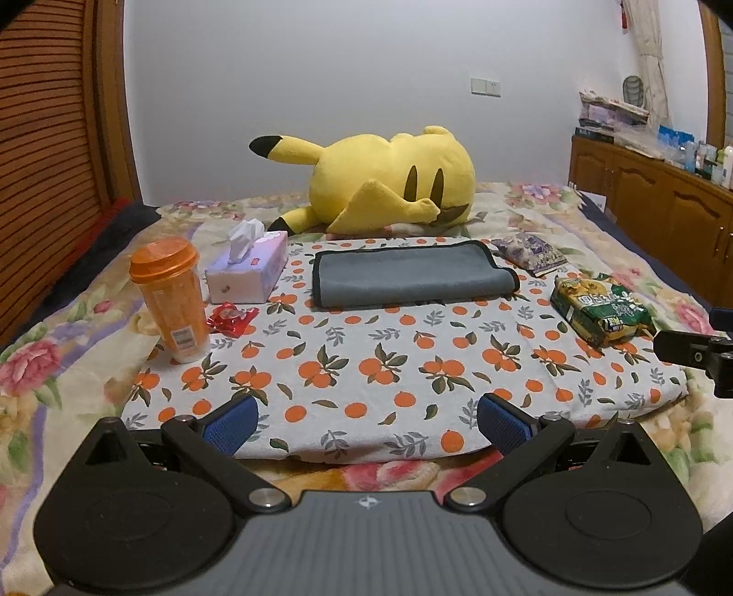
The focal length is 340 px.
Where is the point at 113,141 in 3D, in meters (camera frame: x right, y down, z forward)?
(-1.383, -0.950, 1.261)

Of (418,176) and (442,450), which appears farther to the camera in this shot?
(418,176)

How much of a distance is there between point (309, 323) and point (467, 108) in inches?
67.09

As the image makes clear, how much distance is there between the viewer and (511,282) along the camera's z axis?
1.583 feet

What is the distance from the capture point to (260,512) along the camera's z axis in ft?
0.18

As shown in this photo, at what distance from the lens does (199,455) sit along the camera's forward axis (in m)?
0.07

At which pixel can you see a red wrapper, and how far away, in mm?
(232, 317), 433 mm

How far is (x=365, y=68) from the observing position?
55.53 inches

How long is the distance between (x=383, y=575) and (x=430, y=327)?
0.40m

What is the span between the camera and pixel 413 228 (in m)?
0.78

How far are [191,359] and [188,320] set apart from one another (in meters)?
0.05

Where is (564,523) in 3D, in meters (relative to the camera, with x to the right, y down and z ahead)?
(0.035, 0.037, 0.046)

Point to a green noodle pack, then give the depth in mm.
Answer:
[600, 310], 390 mm

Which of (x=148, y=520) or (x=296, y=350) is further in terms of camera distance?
(x=296, y=350)

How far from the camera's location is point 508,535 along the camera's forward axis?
1.83 inches

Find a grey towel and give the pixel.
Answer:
[408,278]

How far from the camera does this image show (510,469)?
6.9cm

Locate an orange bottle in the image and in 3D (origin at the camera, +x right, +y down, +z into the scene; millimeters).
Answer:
(172, 300), at (-214, -18, 325)

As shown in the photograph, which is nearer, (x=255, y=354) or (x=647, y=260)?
(x=255, y=354)

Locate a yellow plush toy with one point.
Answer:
(390, 184)

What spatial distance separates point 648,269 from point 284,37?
184.4cm

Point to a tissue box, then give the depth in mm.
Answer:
[248, 273], 460 mm

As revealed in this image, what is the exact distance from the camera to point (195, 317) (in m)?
0.36
